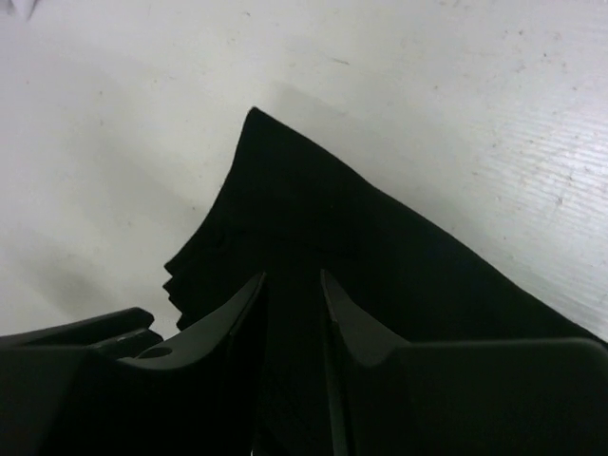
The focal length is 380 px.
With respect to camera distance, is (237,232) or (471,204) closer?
(471,204)

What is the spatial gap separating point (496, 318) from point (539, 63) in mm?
129

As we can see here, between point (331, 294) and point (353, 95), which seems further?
point (353, 95)

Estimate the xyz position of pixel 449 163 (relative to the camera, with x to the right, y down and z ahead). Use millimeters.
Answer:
(78, -37, 202)

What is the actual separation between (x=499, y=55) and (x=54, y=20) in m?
0.357

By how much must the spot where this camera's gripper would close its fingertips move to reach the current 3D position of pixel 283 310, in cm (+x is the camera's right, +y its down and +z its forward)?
(-0.9, 3.1, 8.9)

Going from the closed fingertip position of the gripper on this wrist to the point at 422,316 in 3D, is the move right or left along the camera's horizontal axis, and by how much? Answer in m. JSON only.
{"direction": "right", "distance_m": 0.069}

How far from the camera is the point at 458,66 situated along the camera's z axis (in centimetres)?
19.6

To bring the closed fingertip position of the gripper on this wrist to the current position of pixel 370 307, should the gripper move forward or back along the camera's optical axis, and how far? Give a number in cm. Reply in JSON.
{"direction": "forward", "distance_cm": 6.8}

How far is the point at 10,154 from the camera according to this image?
1.187ft

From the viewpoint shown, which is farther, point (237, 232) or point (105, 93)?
point (105, 93)

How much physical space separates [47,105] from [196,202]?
0.623 ft

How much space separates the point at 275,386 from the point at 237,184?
13.2 cm

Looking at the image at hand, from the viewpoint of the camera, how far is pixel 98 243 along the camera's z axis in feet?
1.051

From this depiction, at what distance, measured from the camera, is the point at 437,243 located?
0.655ft

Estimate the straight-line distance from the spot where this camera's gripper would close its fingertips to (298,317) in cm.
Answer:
9.3

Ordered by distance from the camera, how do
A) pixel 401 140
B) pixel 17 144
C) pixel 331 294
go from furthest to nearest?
1. pixel 17 144
2. pixel 401 140
3. pixel 331 294

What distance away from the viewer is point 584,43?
174 millimetres

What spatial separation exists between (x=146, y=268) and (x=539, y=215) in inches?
10.73

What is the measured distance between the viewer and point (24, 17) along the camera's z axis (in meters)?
0.337

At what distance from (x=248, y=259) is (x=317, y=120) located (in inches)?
3.91

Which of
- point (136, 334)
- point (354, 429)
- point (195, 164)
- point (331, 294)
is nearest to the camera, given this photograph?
point (354, 429)

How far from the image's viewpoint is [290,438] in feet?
0.786

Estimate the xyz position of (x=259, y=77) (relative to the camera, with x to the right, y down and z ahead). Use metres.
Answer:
(-0.030, -0.101, 0.244)

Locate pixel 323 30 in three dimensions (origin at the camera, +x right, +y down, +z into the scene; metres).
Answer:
(0.011, -0.121, 0.225)

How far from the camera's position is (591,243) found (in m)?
0.179

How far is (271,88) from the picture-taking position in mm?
242
